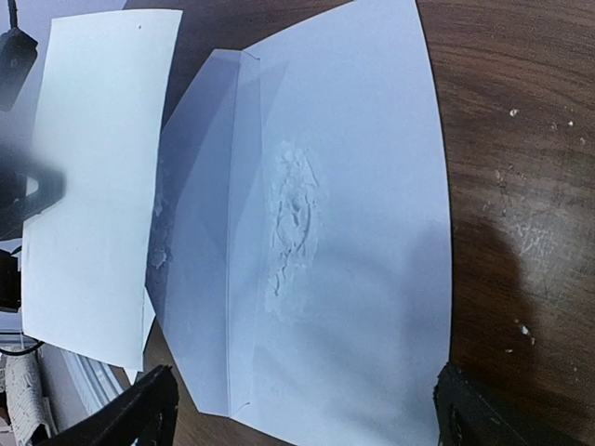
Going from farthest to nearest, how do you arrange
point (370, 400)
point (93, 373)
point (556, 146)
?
point (93, 373) > point (370, 400) > point (556, 146)

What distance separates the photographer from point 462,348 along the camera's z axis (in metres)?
0.092

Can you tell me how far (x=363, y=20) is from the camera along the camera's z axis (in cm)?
13.1

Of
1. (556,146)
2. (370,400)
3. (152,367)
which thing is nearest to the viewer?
(556,146)

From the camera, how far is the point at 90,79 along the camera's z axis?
131mm

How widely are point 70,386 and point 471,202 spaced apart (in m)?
0.547

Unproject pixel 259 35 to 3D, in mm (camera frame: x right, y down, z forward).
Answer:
(-27, -117, 175)

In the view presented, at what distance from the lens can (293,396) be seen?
0.421 feet

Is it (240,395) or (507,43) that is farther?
(240,395)

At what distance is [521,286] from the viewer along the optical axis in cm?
8.4

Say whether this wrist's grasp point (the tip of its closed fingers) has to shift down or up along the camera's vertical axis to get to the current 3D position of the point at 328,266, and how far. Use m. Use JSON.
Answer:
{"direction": "up", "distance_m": 0.036}

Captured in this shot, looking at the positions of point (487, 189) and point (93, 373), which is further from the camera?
point (93, 373)

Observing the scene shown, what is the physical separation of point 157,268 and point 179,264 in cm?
1.3

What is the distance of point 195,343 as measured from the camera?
0.517ft

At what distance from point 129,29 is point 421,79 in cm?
14.8

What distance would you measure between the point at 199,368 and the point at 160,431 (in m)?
0.081

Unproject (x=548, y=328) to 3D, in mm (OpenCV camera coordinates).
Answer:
(80, 35, 76)

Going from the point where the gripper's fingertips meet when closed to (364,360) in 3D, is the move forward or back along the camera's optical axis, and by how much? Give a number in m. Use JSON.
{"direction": "forward", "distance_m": 0.020}

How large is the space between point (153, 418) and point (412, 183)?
11.9 cm

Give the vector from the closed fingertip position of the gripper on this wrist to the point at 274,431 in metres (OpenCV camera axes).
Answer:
(-0.015, 0.049, 0.040)

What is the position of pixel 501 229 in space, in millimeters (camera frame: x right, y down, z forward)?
(66, 3, 91)

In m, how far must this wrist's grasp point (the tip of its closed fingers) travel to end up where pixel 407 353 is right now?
0.039

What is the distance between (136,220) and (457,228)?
14.0 cm

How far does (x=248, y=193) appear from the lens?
0.522 feet

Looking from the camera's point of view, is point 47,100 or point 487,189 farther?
point 47,100

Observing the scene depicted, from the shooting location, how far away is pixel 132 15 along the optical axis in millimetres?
128

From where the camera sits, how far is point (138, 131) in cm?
13.6
